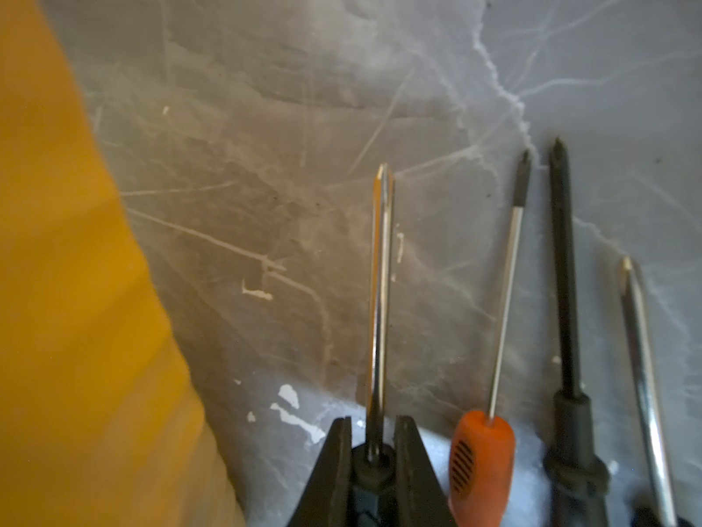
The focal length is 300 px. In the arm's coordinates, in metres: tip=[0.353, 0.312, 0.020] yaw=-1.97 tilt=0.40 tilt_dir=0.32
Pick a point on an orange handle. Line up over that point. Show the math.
Orange handle: at (481, 458)
Going straight down, the gripper lands at: (372, 411)
Gap right in the picture ≈ 0.035 m
Gap up in the picture ≈ 0.001 m
Picture right, in the arm's axes = (cos(yaw), sin(yaw)) = (cos(-1.97), sin(-1.97)) = (-0.389, -0.921)
Picture up, in the arm's axes = (-sin(yaw), cos(yaw)) = (0.921, -0.389)
Move = gap right * picture right + gap up * picture up = 0.035 * (-0.389, -0.921) + 0.001 * (0.921, -0.389) = (-0.013, -0.033) m
Target = tip + move = (0.353, 0.312) + (-0.013, -0.033) = (0.340, 0.279) m
Distance to move = sqrt((-0.013)^2 + (-0.033)^2) = 0.035 m
Lined up before moving (within 0.02 m)? 0.035 >= 0.02, so no
